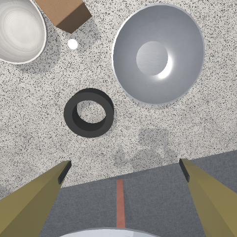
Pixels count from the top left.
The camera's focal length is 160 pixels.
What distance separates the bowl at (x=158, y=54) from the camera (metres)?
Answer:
Somewhere near 0.358m.
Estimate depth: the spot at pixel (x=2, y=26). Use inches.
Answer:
Close to 13.3in.
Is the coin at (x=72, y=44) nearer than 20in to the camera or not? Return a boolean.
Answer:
true
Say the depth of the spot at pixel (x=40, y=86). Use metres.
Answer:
It's about 0.390m away.
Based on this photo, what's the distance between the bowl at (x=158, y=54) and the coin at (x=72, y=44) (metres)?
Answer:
About 0.192m.
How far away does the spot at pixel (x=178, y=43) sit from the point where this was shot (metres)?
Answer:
0.337m from the camera.
